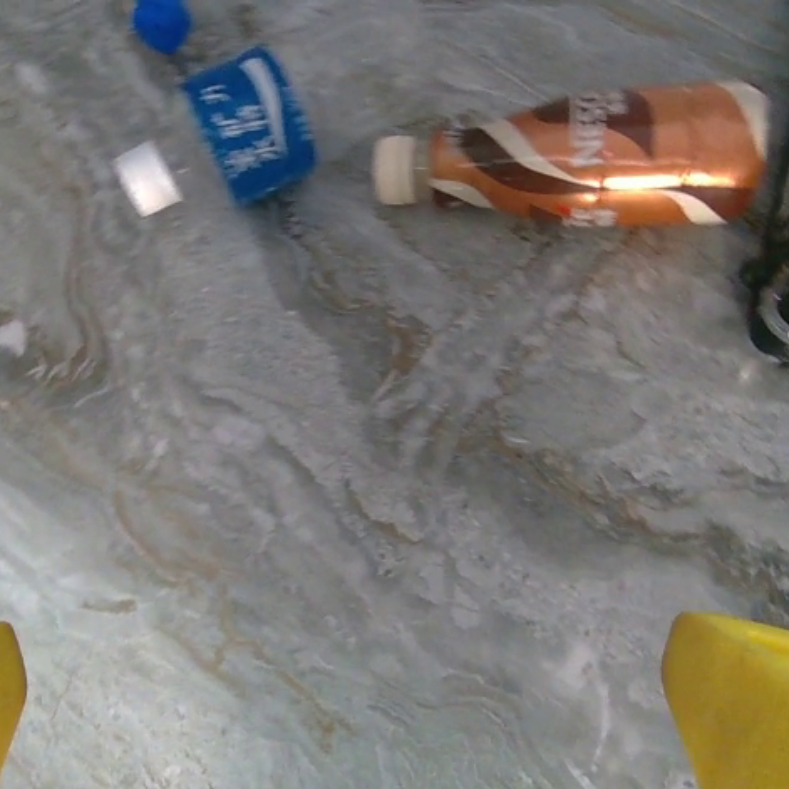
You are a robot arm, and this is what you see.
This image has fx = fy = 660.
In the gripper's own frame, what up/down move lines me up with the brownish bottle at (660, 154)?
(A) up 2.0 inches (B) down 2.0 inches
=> A
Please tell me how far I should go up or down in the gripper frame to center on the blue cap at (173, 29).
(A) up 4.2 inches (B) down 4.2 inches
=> A
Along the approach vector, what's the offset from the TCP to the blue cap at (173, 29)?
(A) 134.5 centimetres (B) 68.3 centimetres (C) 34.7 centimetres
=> C
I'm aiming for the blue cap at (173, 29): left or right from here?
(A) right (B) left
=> B
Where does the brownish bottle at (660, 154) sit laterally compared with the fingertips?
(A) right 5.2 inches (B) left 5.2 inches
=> A
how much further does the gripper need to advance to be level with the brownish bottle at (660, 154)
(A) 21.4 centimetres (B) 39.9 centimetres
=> A
